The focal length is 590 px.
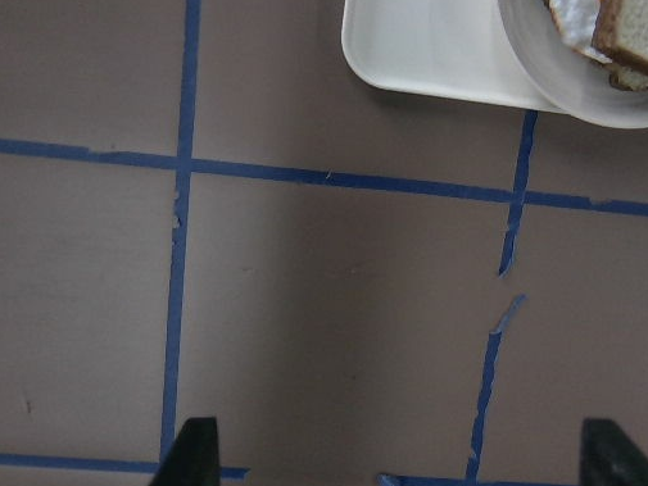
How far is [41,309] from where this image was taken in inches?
18.36

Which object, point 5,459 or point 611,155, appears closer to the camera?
point 611,155

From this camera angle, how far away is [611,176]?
0.448m

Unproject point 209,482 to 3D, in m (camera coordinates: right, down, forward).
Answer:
(-0.026, 0.056, 0.142)

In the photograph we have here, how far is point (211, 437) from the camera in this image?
0.142 meters

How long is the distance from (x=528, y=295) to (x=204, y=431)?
1.227 ft

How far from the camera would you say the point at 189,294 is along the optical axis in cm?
46.6

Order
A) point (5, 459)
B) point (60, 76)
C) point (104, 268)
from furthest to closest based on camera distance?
point (5, 459) → point (104, 268) → point (60, 76)

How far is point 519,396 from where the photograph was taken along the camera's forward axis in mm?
483

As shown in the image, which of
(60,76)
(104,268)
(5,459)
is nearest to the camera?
(60,76)

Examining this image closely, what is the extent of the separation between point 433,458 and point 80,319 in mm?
304

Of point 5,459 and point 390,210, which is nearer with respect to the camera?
point 390,210

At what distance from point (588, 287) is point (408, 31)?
9.61 inches

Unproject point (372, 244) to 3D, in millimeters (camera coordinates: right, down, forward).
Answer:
(38, 1, 457)

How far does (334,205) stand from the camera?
17.80 inches

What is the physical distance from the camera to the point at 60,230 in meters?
0.454

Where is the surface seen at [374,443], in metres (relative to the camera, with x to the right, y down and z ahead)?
(0.041, 0.164, 0.493)

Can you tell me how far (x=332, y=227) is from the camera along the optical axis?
1.494 ft

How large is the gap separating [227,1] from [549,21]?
0.235 m

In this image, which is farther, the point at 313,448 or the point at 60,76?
the point at 313,448

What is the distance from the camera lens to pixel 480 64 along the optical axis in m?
0.430

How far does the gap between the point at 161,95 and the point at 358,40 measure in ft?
0.490

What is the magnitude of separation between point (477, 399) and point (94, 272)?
318 mm
